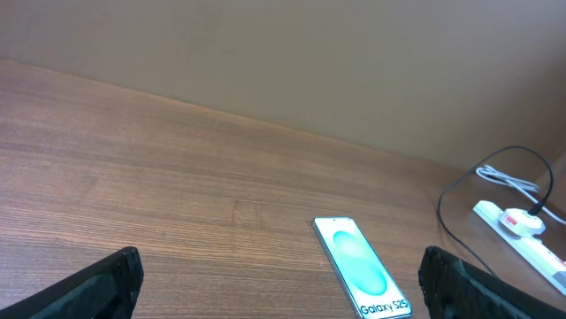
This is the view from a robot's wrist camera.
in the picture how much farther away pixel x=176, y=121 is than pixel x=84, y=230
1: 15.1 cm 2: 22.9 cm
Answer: 2
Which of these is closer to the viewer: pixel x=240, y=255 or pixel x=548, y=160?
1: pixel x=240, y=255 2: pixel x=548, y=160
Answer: 1
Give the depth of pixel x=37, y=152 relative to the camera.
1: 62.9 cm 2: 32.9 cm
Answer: 2
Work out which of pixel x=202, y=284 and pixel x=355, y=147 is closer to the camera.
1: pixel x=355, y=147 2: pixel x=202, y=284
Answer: 2
